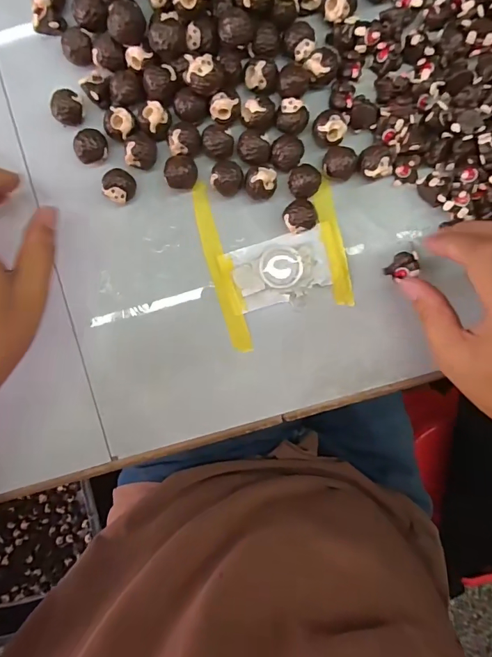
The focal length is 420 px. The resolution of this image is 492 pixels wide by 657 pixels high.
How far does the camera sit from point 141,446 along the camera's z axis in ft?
1.103

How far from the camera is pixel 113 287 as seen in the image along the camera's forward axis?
31.8 cm

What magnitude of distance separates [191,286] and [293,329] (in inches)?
3.49

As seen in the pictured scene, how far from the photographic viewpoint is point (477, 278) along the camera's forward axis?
0.258 metres

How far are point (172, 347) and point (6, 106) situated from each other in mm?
230

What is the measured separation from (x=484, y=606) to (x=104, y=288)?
4.263 feet

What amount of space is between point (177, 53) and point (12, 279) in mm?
196

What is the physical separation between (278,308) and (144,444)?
0.154m

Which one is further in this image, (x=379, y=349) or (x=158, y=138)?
(x=379, y=349)

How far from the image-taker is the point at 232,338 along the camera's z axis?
1.099 feet

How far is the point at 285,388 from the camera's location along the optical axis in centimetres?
34.3

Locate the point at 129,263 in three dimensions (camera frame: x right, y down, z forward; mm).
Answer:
(-92, -51, 319)

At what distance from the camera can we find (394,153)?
32.2 centimetres

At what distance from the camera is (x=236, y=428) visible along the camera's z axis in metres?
0.347

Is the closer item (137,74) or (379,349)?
(137,74)

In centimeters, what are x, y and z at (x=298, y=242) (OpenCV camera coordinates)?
(4.0, -6.8, 32.6)

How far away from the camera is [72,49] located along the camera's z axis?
28.8 cm

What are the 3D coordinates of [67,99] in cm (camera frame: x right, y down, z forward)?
(-13.1, -16.7, 28.9)

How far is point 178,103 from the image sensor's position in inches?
11.75

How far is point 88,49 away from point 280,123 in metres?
0.151
